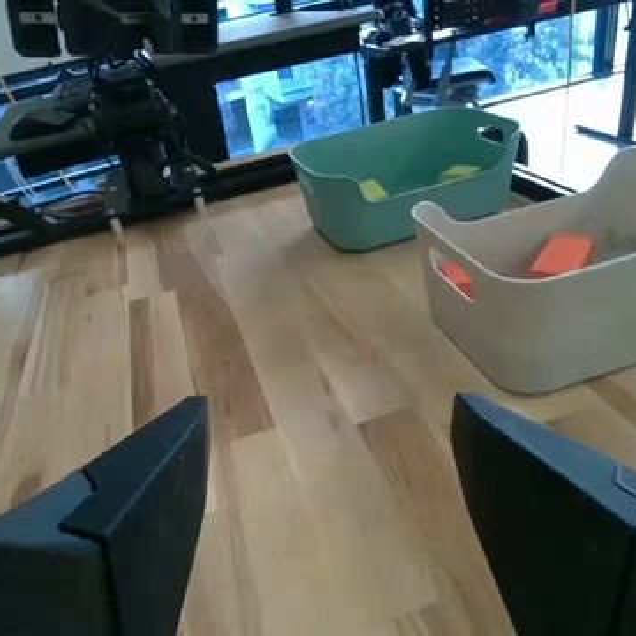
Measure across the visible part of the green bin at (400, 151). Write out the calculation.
Actual size: about 19.8 cm
Edge pixels: (306, 203), (516, 149)
Apparent size = sqrt((516 - 306)^2 + (203 - 149)^2) = 217 px
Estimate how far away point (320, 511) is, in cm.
29.5
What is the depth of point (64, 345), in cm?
49.0
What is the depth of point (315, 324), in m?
0.45
